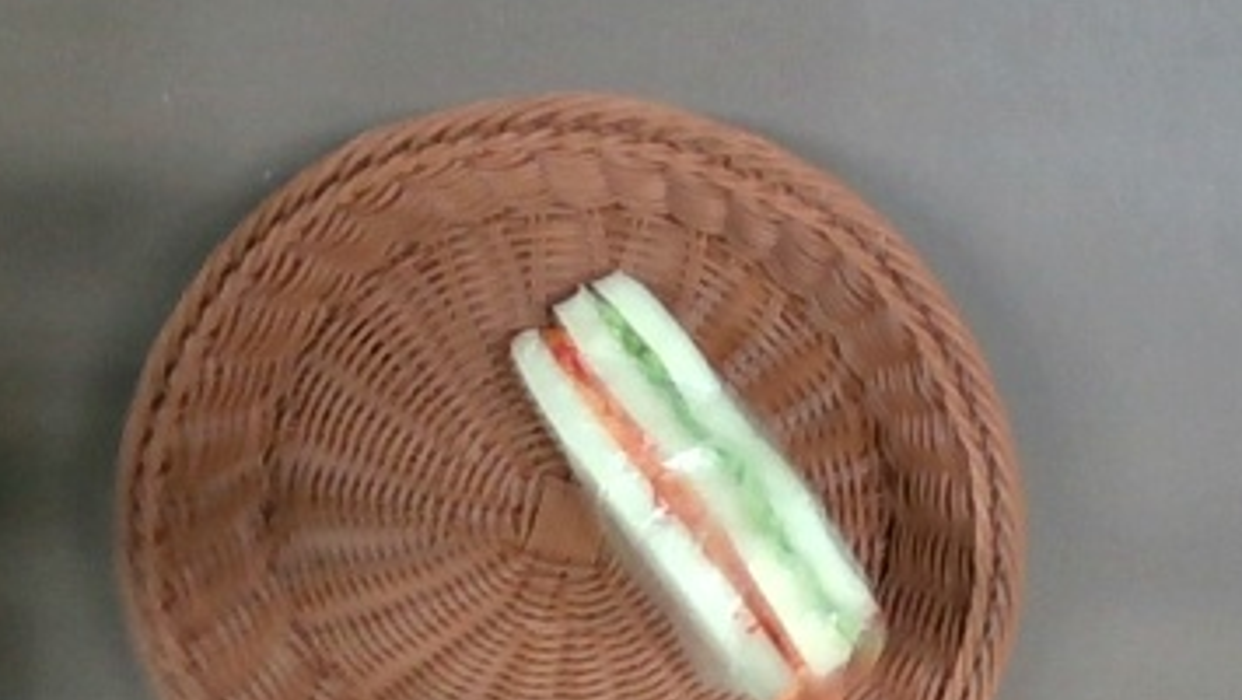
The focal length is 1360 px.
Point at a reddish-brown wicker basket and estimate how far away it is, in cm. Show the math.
Position in the image: (400, 645)
Edges: (124, 525), (1019, 525)
Apparent size = 1019 − 124 = 895 px
Real size ≈ 28.7 cm
Distance = focal length × real size / apparent size = 1360 × 28.7 / 895 = 43.6 cm
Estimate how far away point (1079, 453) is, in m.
0.481
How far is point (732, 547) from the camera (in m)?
0.376
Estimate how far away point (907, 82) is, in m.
0.454
